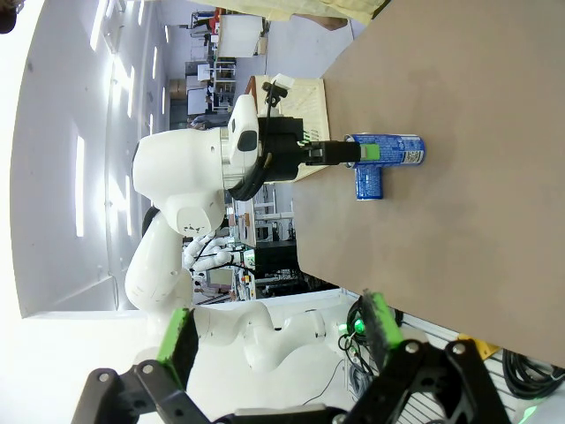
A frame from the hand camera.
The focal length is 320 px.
the point at (90, 20) camera distance	2.74 m
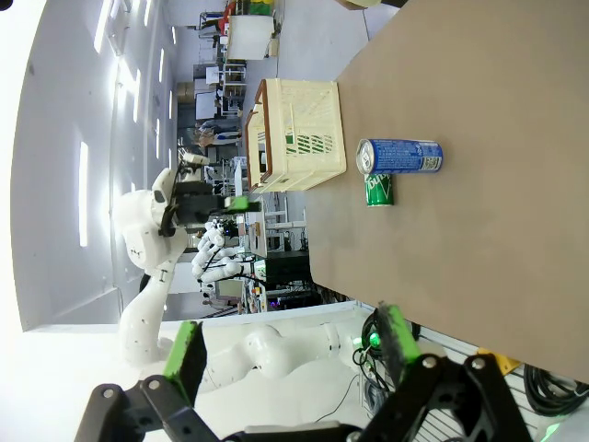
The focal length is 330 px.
the point at (402, 291) camera distance	0.63 m
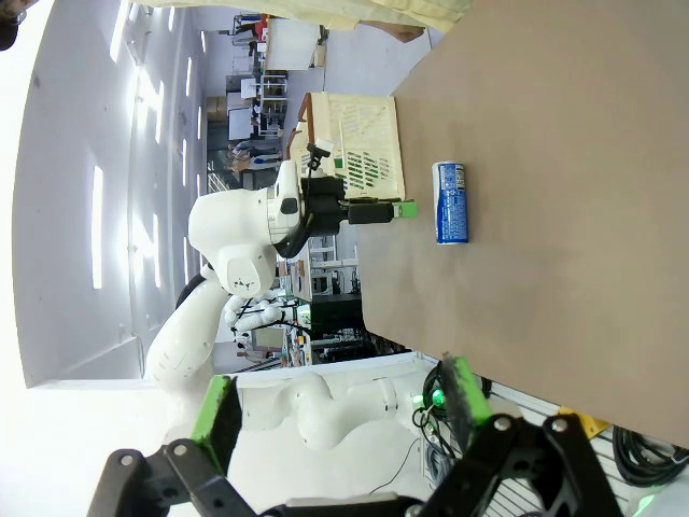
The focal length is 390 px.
the point at (13, 320) camera distance	1.64 m
